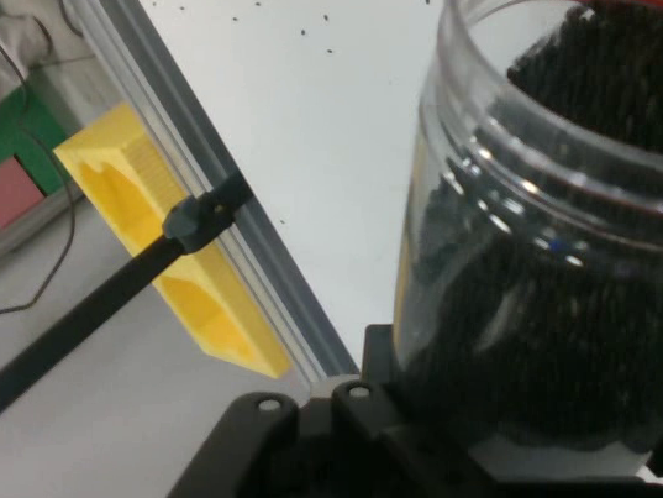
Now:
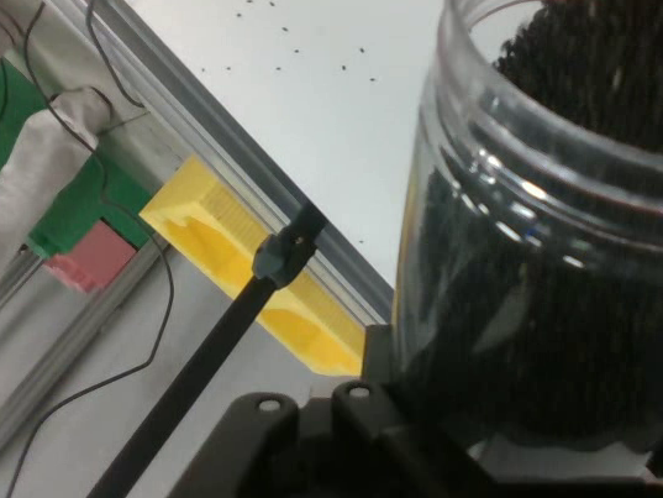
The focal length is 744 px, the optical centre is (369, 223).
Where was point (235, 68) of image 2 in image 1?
[189, 9]
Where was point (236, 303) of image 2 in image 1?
[136, 260]
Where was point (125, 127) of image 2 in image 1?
[60, 68]
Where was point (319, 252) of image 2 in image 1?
[234, 226]
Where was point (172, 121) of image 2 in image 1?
[110, 58]
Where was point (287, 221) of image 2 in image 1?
[208, 187]
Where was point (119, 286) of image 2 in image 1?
[17, 227]
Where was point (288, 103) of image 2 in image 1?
[237, 58]
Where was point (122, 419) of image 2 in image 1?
out of view
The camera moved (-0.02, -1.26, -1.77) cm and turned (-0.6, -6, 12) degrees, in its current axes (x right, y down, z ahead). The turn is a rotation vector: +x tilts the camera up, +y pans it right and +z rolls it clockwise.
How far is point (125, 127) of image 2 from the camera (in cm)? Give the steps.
Match in image 1: (60, 68)
Lens distortion: small
Corrected for the turn = (60, 68) rotated by (0.6, 6, -12) degrees = (122, 123)
Shift in y = 123 - 127 = -4 px, too small to triangulate
Estimated depth ~ 198.9 cm
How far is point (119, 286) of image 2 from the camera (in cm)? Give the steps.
Match in image 1: (17, 227)
Lens distortion: small
Corrected for the turn = (17, 227) rotated by (0.6, 6, -12) degrees = (115, 281)
Shift in y = 281 - 286 = -5 px, too small to triangulate
Estimated depth ~ 210.9 cm
